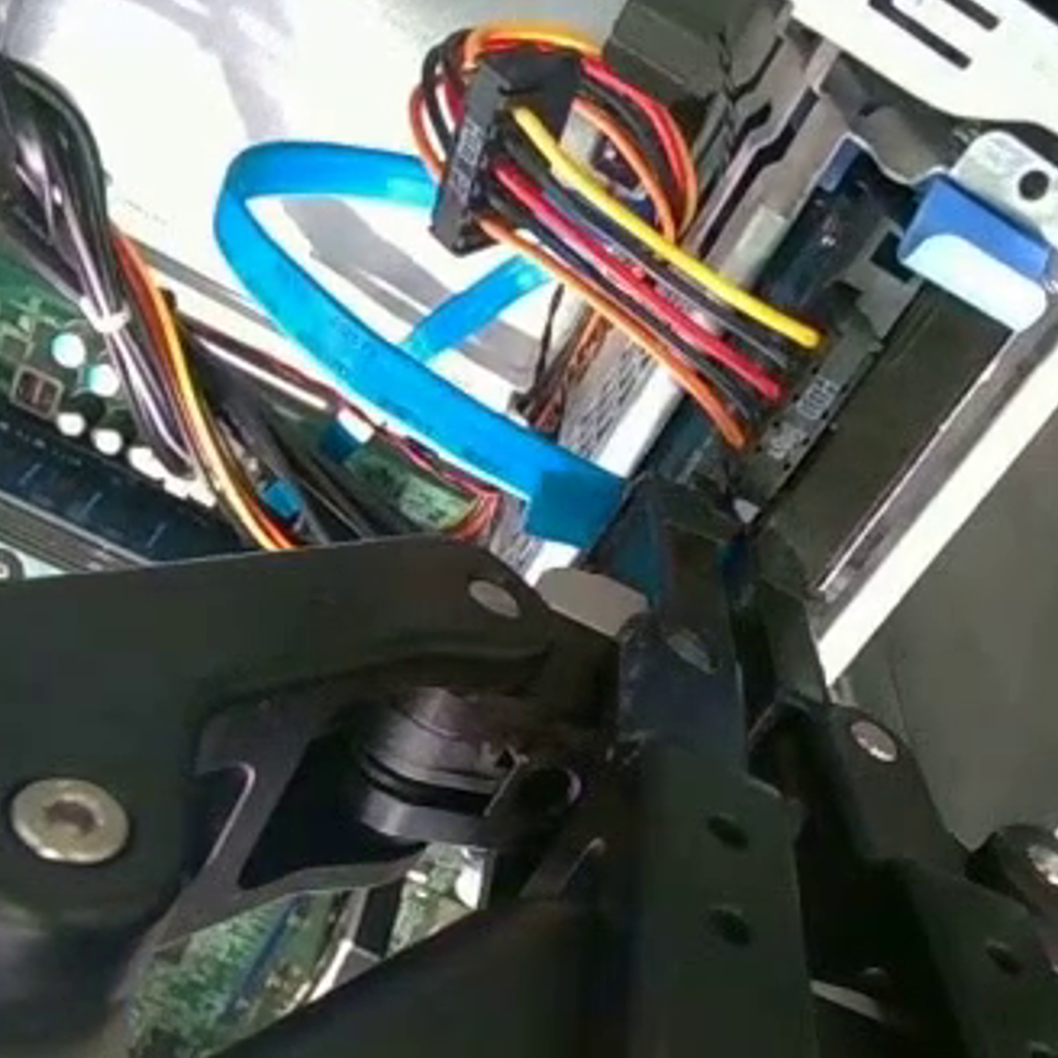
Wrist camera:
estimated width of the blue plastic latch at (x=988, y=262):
1.0 centimeters
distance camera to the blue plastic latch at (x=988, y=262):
13.9 centimeters
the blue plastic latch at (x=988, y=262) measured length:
1.7 centimeters
